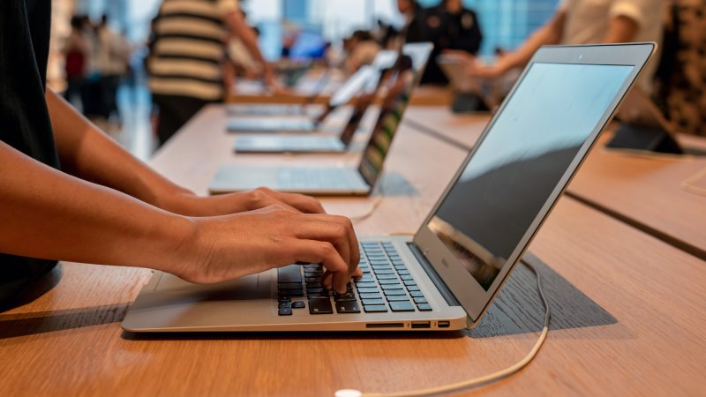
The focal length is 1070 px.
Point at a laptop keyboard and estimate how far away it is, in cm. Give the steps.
Position in the image: (360, 293)
Opposite edges: (277, 291), (418, 286)
Span in the image = √((418 − 277)² + (291 − 286)²) = 141 px
True span ≈ 9.7 cm
Depth = focal length × true span / span in the image = 1070 × 9.7 / 141 = 73.6 cm
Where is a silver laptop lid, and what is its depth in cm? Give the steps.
Position in the image: (525, 165)
Opposite edges: (446, 284), (607, 46)
Span in the image = √((607 − 446)² + (284 − 46)²) = 287 px
True span ≈ 20.6 cm
Depth = focal length × true span / span in the image = 1070 × 20.6 / 287 = 76.8 cm
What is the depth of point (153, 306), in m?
0.71
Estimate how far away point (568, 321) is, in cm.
72.1
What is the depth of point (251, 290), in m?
0.73
